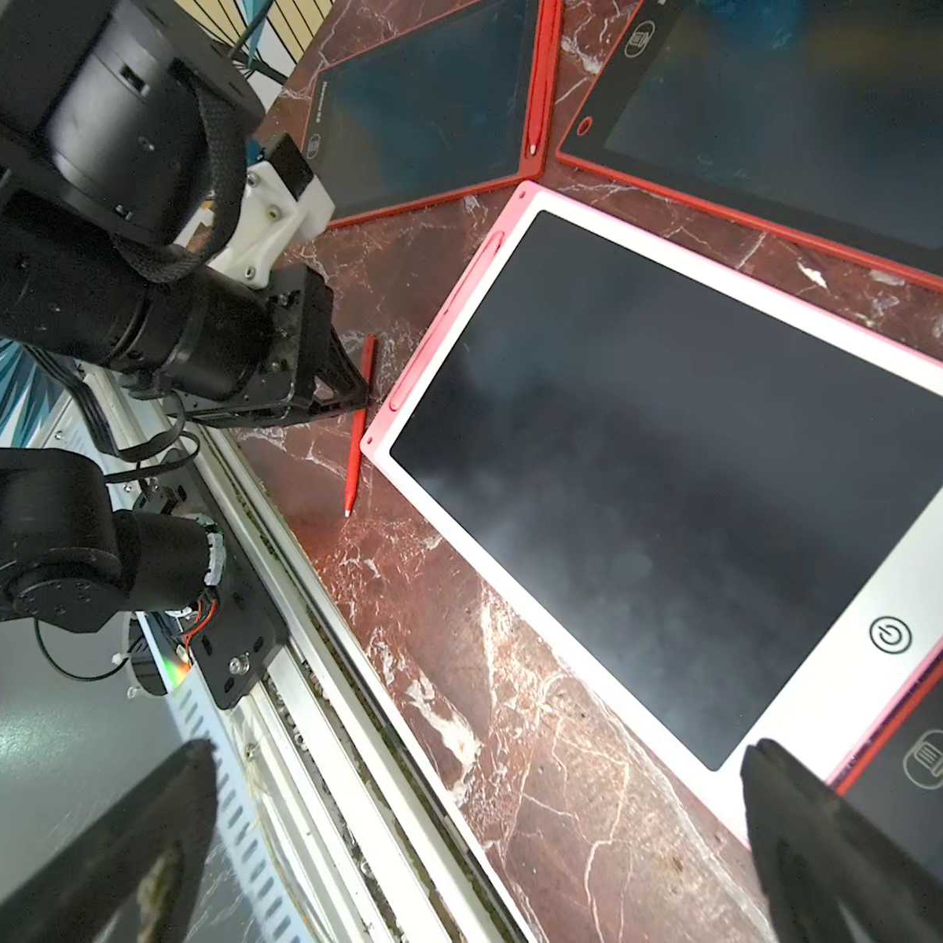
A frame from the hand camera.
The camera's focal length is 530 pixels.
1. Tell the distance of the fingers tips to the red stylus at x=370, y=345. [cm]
30.6 centimetres.
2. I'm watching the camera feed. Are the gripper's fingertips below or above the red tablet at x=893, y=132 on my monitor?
Below.
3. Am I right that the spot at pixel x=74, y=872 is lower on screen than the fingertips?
Yes.
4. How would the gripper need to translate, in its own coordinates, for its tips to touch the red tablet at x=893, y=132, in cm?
Right by 18.2 centimetres; up by 10.5 centimetres; forward by 20.7 centimetres.
